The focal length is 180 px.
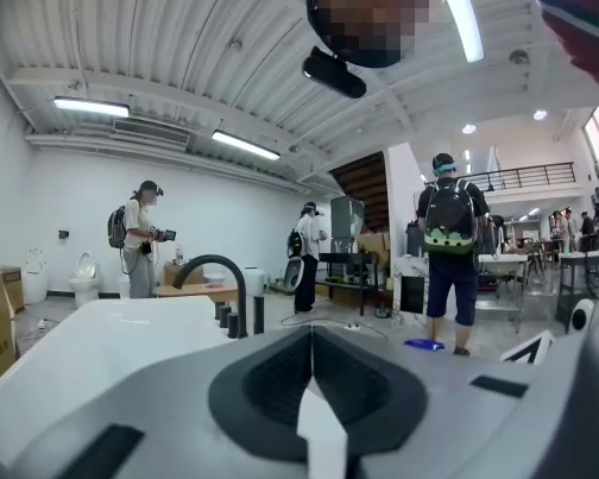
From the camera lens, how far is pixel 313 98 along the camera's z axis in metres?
2.03

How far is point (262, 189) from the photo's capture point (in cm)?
420.4

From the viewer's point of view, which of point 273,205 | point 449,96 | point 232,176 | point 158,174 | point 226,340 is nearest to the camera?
point 226,340

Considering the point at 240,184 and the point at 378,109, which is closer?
the point at 378,109

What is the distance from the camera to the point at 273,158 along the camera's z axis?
3.01 metres

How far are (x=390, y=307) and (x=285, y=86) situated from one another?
11.086 feet

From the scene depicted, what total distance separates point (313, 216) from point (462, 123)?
2537 millimetres

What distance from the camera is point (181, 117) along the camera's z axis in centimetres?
220.3

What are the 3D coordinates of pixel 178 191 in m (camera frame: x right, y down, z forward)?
(-2.286, -0.893, 3.021)

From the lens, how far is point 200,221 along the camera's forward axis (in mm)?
3283

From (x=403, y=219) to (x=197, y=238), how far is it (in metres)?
3.82

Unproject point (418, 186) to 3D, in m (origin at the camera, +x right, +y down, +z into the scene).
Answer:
(2.923, -1.335, 3.772)

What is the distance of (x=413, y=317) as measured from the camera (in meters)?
1.71

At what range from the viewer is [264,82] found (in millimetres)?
1767

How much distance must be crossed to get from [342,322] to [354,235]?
156.6 centimetres

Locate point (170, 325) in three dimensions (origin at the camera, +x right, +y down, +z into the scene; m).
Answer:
(-0.579, 0.377, 0.667)

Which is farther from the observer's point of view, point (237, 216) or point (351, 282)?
point (237, 216)

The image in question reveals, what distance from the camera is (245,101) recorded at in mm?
2078

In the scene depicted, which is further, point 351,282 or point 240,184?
point 240,184

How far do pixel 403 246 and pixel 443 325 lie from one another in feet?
4.79

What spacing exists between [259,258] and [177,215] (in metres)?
1.94

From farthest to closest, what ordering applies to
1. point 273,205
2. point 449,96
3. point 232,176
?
point 273,205 > point 232,176 > point 449,96

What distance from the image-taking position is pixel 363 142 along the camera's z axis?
9.110 feet
